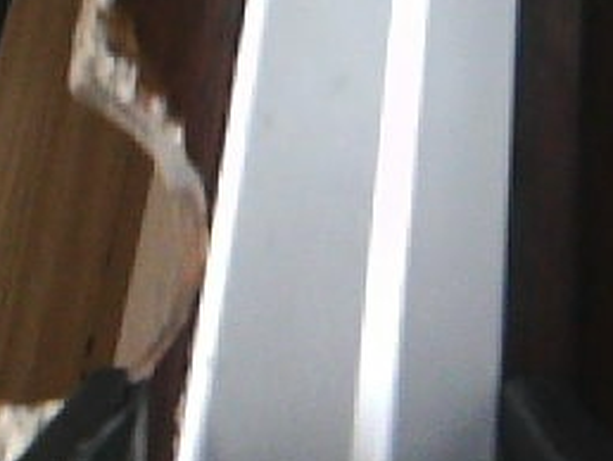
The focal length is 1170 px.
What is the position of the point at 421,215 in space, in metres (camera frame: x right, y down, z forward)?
(0.012, -0.002, 0.119)

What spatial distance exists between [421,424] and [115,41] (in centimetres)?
6.5

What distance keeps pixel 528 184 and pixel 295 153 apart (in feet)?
0.129

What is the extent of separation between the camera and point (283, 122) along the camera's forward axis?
148 millimetres

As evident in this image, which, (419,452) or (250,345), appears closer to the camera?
(419,452)

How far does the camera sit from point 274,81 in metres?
0.148

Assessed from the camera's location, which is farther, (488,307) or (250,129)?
(250,129)

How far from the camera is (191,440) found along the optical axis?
0.434ft

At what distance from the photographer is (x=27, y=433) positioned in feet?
0.450

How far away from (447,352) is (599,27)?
222 millimetres

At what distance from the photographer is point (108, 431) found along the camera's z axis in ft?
0.327

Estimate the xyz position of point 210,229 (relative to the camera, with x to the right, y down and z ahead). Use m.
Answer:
(-0.012, 0.000, 0.144)

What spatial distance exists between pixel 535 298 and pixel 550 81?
0.034m

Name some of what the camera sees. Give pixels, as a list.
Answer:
- drawer [364,196]

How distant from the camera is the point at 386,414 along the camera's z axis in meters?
0.112

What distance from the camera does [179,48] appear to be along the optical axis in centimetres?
15.1

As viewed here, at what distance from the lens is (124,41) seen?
14.8 centimetres
